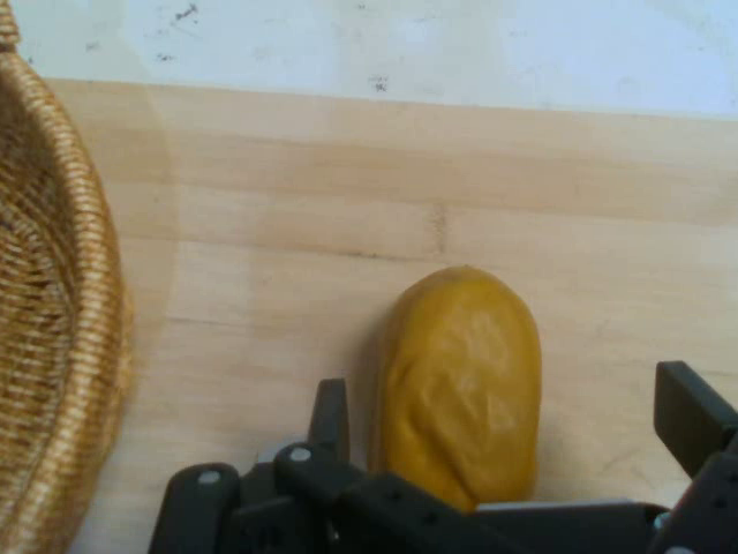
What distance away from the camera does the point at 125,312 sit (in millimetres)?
228

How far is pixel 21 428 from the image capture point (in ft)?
0.84

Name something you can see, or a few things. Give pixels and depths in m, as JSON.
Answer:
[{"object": "basket", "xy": [52, 347], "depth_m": 0.263}, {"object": "yellow pepper", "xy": [461, 387], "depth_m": 0.206}]

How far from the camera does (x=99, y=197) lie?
20.9 cm

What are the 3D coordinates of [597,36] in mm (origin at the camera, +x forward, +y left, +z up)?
(309, -100, 105)

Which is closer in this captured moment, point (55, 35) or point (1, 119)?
point (1, 119)

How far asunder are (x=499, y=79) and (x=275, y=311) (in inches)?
5.53

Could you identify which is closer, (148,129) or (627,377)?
(627,377)

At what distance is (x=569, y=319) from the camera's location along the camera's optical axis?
0.871 ft

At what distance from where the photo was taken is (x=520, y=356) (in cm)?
21.3

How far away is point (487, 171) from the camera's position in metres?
0.29

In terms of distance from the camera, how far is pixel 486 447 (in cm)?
19.9

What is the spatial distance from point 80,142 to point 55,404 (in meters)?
0.10

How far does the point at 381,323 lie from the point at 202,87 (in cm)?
13.5

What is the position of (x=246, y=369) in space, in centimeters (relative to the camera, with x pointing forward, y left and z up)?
(26.4, 4.7, -3.6)

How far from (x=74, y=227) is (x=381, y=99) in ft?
0.49

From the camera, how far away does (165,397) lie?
262 millimetres
